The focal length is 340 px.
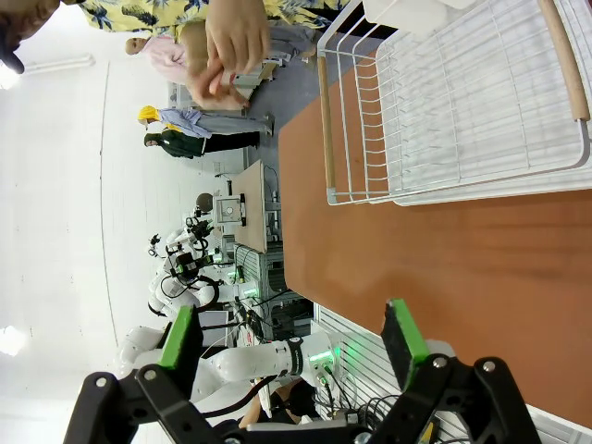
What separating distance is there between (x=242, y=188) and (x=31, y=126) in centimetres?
431.3

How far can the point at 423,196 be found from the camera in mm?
528

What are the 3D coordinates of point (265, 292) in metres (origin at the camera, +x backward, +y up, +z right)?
(-2.150, -0.414, -0.201)

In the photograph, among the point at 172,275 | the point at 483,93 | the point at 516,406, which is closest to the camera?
the point at 516,406

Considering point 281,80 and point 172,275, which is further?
point 281,80

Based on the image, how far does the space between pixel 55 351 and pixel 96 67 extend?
4697 millimetres

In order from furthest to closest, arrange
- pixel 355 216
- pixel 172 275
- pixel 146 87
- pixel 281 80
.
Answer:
pixel 146 87, pixel 281 80, pixel 172 275, pixel 355 216

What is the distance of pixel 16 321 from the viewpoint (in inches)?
150.74

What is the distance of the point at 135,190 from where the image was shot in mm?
4918

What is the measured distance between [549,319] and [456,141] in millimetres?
281

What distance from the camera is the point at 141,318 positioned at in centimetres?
484.0

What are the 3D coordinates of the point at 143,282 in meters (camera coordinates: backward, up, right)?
(-4.915, -0.851, -2.437)

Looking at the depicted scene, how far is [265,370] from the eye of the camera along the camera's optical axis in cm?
99.4

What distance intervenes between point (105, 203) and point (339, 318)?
4.875m

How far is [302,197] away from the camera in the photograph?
107.1cm

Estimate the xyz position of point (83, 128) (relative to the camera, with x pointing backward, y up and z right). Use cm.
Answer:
(-446.4, 162.8, -343.5)

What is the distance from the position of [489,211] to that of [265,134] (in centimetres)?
478.5

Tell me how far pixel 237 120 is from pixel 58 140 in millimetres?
2975

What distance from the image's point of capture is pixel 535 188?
0.322 m

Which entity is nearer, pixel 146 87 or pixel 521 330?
pixel 521 330

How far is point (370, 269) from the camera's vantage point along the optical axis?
0.697m

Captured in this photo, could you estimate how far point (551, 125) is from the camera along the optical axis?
28.9 cm

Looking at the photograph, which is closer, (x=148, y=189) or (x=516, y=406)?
(x=516, y=406)
